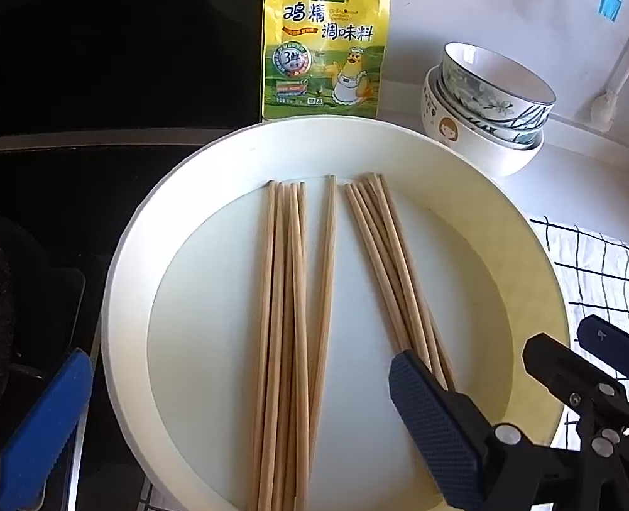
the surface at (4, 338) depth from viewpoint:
6.1 in
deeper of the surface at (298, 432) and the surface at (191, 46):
the surface at (191, 46)
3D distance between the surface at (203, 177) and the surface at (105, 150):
6.2 in
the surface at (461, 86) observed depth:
11.5 in
